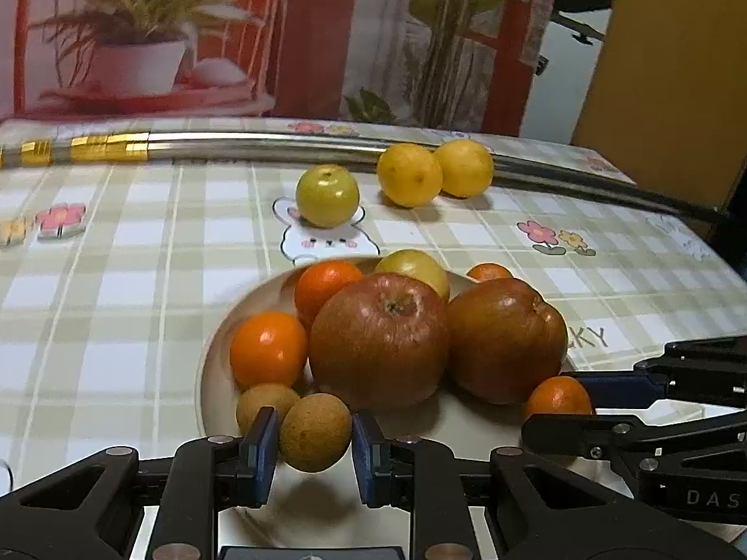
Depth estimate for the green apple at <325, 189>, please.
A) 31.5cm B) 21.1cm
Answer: A) 31.5cm
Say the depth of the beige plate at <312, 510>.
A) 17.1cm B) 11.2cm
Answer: A) 17.1cm
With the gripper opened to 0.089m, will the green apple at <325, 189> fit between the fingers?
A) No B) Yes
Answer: B) Yes
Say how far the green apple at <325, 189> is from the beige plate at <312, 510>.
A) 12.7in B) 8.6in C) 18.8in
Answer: B) 8.6in
